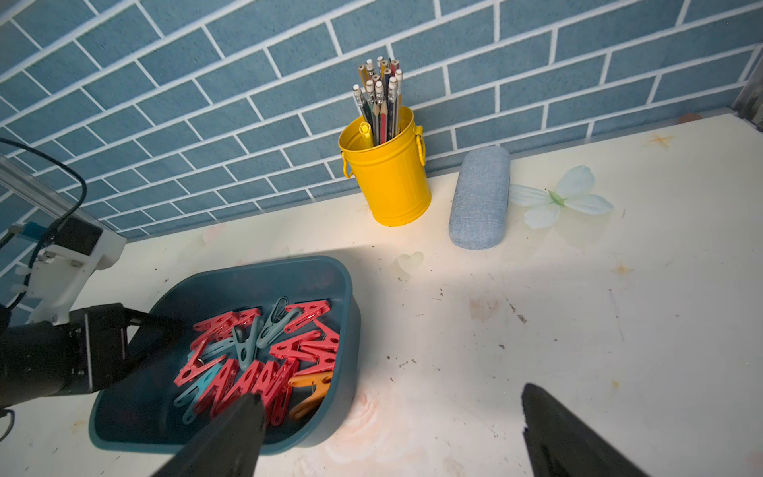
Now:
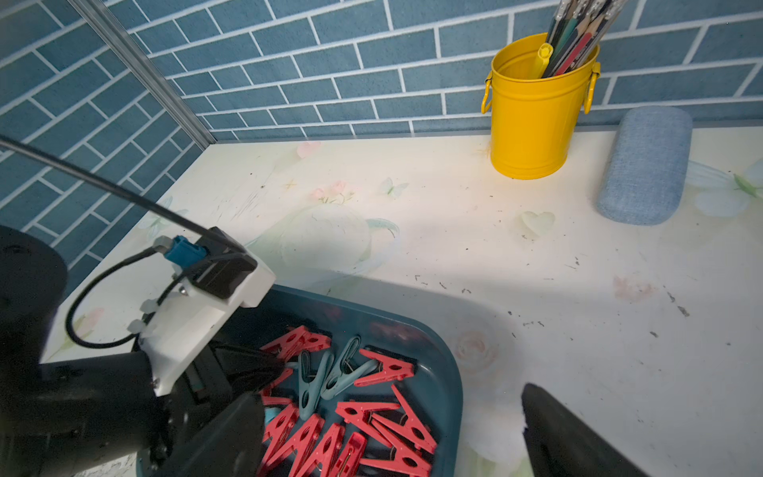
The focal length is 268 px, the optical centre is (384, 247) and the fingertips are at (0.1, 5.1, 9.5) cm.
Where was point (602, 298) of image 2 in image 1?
[461, 322]
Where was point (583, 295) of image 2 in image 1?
[446, 323]
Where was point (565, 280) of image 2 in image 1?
[432, 313]
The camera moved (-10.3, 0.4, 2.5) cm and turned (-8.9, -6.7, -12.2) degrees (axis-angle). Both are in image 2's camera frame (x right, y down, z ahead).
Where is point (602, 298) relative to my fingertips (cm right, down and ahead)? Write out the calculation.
Match in image 1: (461, 322)
Lens distortion: small
With the camera's turn undone = (461, 322) rotated by (8.9, 6.7, 12.2) degrees = (479, 299)
Disparity in x = 479 − 602 = -123 px
Pixels from centre = 479 − 384 = 95 px
Depth = (focal length × move right − pixels from centre × move ahead) ÷ disparity = (268 × (-10.3) − 95 × 2.5) ÷ (-123) = (-2760.4 − 237.5) ÷ (-123) = -2997.9 ÷ (-123) = 24.4 cm
Right of the camera ≈ 19.8 cm
Down from the camera ≈ 4.3 cm
Offset = (right, down, depth) − fingertips = (19.8, 4.3, 24.4) − (0.1, 5.1, 9.5) = (19.7, -0.8, 14.9) cm
Between the fingers? no
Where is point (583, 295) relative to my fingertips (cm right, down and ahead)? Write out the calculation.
Match in image 1: (446, 323)
Lens distortion: small
With the camera's turn undone = (446, 323) rotated by (8.9, 6.7, 12.2) degrees = (464, 296)
Disparity in x = 464 − 583 = -119 px
Pixels from centre = 464 − 384 = 80 px
Depth = (focal length × move right − pixels from centre × move ahead) ÷ disparity = (268 × (-10.3) − 80 × 2.5) ÷ (-119) = (-2760.4 − 200) ÷ (-119) = -2960.4 ÷ (-119) = 24.9 cm
Right of the camera ≈ 18.4 cm
Down from the camera ≈ 4.1 cm
Offset = (right, down, depth) − fingertips = (18.4, 4.1, 24.9) − (0.1, 5.1, 9.5) = (18.3, -1.0, 15.4) cm
Between the fingers? no
